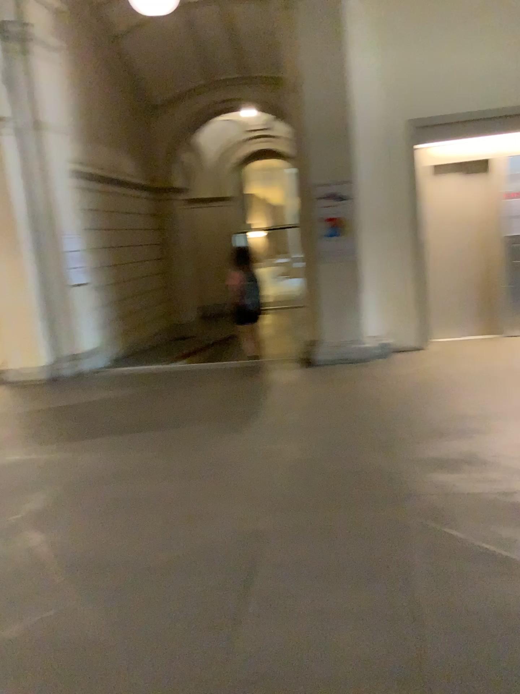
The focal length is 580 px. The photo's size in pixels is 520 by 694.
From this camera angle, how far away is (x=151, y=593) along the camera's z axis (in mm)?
2621

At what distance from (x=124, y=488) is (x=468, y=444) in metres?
2.35

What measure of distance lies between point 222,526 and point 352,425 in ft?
5.65

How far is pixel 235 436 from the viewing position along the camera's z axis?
183 inches

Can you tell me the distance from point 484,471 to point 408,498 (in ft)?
1.96

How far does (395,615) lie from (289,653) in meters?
0.46

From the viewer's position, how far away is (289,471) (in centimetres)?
382

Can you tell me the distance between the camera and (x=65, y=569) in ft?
9.50

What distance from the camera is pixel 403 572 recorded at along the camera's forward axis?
2.59 meters

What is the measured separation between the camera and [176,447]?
4.53 meters

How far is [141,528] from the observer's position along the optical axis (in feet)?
10.6

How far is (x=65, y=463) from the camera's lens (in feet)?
14.5

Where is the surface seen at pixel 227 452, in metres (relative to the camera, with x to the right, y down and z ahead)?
(-0.23, 0.85, 4.30)

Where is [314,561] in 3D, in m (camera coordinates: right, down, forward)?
(0.26, 1.06, 2.75)

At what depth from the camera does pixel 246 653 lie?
2.19 meters

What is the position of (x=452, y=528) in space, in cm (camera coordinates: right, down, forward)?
(98, 95, 291)

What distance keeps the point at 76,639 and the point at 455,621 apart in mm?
1524
